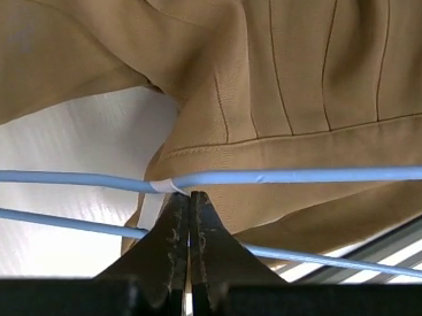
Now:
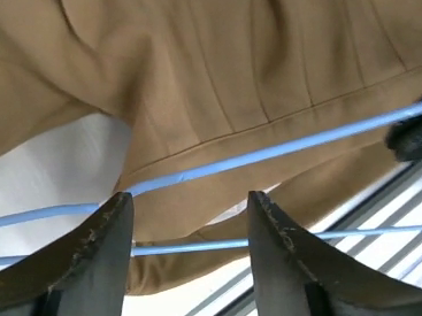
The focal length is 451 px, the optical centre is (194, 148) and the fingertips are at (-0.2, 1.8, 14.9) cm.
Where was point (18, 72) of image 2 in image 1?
[65, 24]
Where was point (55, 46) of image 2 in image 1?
[115, 0]
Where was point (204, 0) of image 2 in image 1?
out of view
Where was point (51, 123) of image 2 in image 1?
[92, 88]
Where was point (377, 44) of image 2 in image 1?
out of view
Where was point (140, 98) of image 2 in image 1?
[209, 71]
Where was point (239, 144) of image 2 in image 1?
[297, 148]
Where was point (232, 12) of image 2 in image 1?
out of view
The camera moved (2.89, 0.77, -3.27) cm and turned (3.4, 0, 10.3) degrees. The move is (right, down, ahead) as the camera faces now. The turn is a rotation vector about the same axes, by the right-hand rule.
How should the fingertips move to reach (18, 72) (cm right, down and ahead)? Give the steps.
Same point in image 1: (65, 24)
Lens distortion: small
Corrected for the turn = (65, 24) rotated by (-3.4, 0, -10.3) degrees = (49, 77)
Parallax in x = 49 - 18 = 31 px
Pixels from centre = 49 - 194 = -145 px
Depth = (focal length * move right - pixels from centre * move ahead) / parallax = (451 * 2.89 - (-145) * (-3.27)) / 31 = (1303.39 - 474.15) / 31 = 829.24 / 31 = 26.7 cm
Right of the camera = (x - centre x) * depth / focal length = (18 - 194) * 26.7 / 451 = -10.4 cm
Down from the camera = (y - centre y) * depth / focal length = (72 - 148) * 26.7 / 451 = -4.5 cm
From the fingertips = (right, down, depth) - fingertips = (-10.4, -4.5, 26.7) - (-0.2, 1.8, 14.9) = (-10.2, -6.3, 11.8) cm
Would closing now pinch that exact spot? no
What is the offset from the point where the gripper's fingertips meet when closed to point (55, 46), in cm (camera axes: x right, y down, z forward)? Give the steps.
Same point in image 1: (115, 0)
Lens distortion: small
Corrected for the turn = (115, 0) rotated by (-3.4, 0, -10.3) degrees = (94, 45)
Parallax in x = 94 - 55 = 39 px
Pixels from centre = 94 - 194 = -100 px
Depth = (focal length * move right - pixels from centre * move ahead) / parallax = (451 * 2.89 - (-100) * (-3.27)) / 39 = (1303.39 - 327) / 39 = 976.39 / 39 = 25.0 cm
Right of the camera = (x - centre x) * depth / focal length = (55 - 194) * 25.0 / 451 = -7.7 cm
Down from the camera = (y - centre y) * depth / focal length = (46 - 148) * 25.0 / 451 = -5.7 cm
From the fingertips = (right, down, depth) - fingertips = (-7.7, -5.7, 25.0) - (-0.2, 1.8, 14.9) = (-7.5, -7.5, 10.1) cm
Would closing now pinch that exact spot? no
